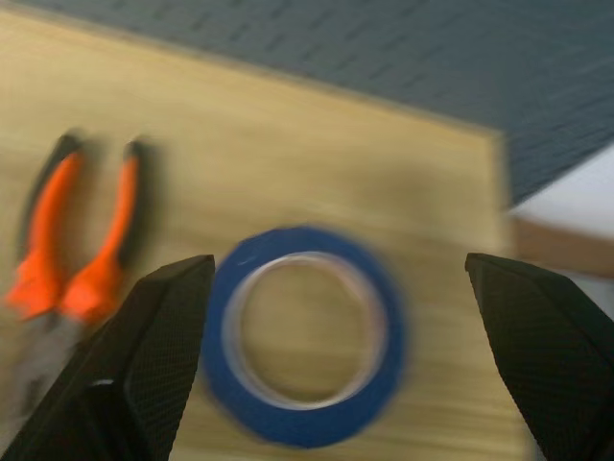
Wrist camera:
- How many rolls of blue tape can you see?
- One roll
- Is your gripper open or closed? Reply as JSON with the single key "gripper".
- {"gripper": "open"}
- Find the depth of the tape seen at (302, 335).
- 19.7 cm
- If you stretched a string from the tape seen at (302, 335) straight to the point at (295, 418), how long would it be?
- 3.9 cm
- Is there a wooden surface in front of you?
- Yes, there is.
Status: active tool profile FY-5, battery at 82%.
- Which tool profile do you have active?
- My active tool profile is FY-5.
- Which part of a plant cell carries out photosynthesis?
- The chloroplast
